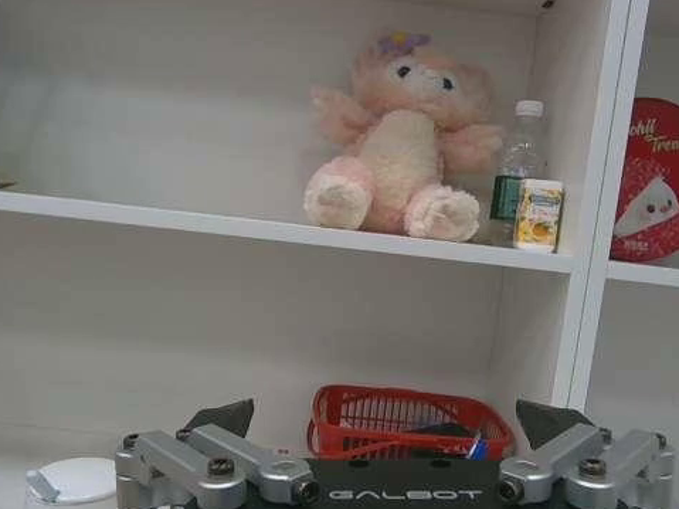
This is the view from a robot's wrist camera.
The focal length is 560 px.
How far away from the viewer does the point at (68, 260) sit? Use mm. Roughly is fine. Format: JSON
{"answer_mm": 818}
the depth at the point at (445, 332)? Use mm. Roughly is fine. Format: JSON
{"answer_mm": 824}
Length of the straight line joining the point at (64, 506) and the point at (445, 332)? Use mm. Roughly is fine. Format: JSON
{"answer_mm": 541}
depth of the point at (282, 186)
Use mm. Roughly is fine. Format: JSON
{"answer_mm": 812}
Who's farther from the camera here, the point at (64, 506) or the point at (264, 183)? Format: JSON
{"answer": "point at (264, 183)"}
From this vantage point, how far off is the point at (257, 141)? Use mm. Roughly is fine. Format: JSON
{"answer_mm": 809}
